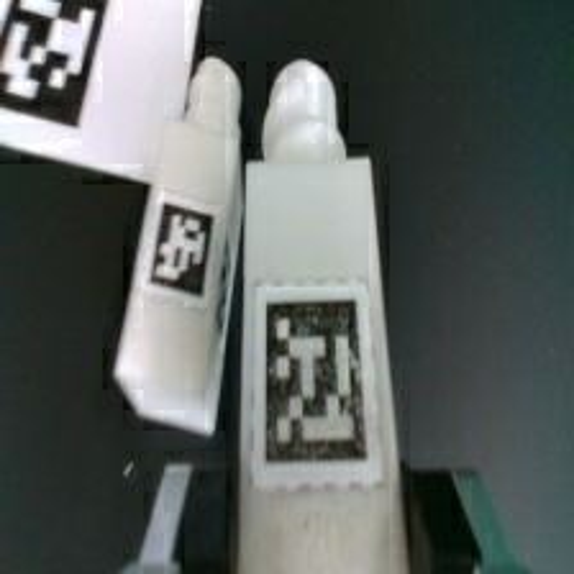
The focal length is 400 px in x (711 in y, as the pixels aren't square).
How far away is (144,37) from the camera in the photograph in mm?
206

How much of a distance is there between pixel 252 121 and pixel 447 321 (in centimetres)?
10.5

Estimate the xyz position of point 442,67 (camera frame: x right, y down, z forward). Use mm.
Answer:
(80, -64, 217)

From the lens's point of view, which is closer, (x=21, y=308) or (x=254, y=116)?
(x=21, y=308)

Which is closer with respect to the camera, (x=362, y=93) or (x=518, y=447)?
(x=518, y=447)

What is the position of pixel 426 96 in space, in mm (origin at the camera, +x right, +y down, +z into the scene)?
(70, -55, 211)

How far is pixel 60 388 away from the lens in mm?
160

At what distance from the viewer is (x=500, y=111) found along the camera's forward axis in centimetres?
21.2

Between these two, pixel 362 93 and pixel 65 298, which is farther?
pixel 362 93

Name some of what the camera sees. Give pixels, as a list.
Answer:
- leg (313,354)

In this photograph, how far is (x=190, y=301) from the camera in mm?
140

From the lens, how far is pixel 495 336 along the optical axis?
7.12 inches

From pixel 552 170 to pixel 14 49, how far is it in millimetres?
270

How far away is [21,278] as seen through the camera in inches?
6.71

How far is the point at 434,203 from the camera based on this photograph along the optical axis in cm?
19.5

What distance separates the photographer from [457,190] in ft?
0.650

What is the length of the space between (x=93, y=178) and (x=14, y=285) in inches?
1.60

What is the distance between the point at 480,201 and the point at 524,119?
0.138 ft
